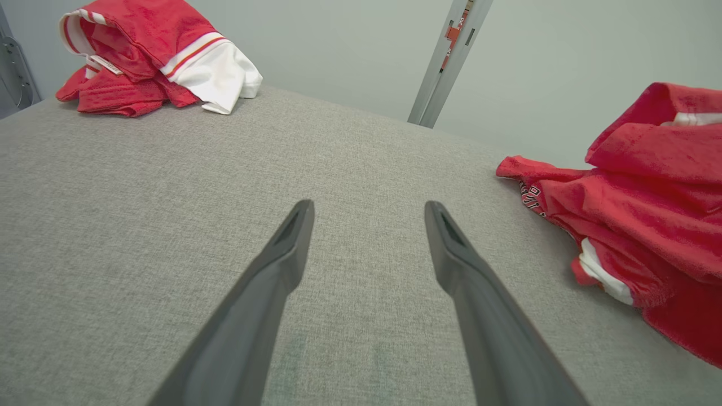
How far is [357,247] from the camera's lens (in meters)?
0.209

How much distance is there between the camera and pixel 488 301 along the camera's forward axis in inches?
2.59

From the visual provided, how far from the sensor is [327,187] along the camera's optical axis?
9.82 inches

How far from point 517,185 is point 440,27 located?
43.9cm

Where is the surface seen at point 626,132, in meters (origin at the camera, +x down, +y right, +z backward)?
(-0.054, 0.229, -0.229)

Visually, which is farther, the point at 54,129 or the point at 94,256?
the point at 54,129

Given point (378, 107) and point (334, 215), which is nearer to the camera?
point (334, 215)

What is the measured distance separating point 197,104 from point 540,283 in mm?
387

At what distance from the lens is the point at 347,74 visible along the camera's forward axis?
0.659 meters

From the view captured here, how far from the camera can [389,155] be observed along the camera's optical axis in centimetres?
31.9

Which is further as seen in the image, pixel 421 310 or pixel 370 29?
pixel 370 29

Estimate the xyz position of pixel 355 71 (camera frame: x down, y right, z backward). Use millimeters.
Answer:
(-293, -12, -656)

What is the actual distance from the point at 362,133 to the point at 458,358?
0.258 m

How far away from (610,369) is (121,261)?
1.101ft

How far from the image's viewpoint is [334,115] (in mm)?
375

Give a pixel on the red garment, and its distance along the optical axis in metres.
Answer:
(637, 203), 0.206 metres

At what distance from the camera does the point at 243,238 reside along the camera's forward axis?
0.191m

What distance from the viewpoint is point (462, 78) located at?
0.669 meters
